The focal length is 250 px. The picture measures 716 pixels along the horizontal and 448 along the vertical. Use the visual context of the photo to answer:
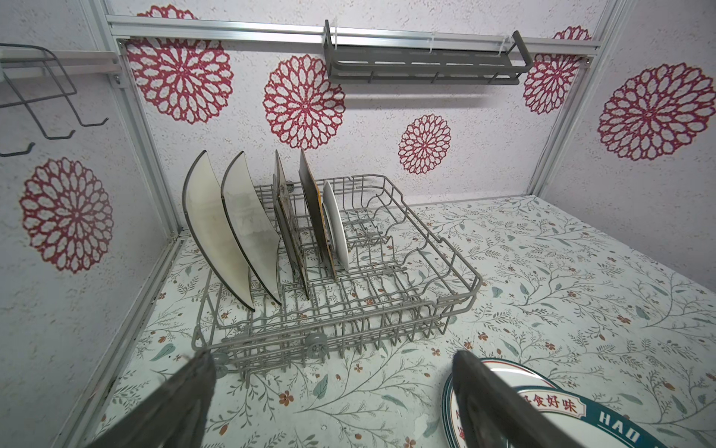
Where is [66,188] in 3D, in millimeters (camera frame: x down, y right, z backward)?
(-50, -424, -391)

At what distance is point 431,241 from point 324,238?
289 mm

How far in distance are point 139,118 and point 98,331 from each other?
0.414 metres

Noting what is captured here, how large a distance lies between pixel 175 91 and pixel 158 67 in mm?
49

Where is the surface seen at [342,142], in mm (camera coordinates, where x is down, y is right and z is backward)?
(-211, 16, -705)

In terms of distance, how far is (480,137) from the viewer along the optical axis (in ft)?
2.590

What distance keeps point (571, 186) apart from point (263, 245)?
975 mm

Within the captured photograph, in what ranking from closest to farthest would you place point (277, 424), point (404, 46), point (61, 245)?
point (277, 424), point (61, 245), point (404, 46)

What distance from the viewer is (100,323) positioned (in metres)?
0.436

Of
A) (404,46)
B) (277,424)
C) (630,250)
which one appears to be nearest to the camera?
(277,424)

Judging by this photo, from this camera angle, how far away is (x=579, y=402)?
1.027ft

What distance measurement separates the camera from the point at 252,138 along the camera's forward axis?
649 millimetres

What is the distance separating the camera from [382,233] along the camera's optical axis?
667 mm

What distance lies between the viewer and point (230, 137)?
63.8cm

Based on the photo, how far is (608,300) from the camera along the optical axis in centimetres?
49.1

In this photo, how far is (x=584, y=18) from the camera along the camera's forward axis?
67.2cm

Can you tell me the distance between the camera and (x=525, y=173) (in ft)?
2.924

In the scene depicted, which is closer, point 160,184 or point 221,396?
point 221,396

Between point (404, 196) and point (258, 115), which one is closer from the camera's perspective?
point (258, 115)

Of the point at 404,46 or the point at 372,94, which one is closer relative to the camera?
the point at 404,46

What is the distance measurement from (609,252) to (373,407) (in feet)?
2.320

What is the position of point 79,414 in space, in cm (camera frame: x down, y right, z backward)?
(26.6, -37.6, -36.4)

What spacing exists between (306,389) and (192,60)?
25.31 inches
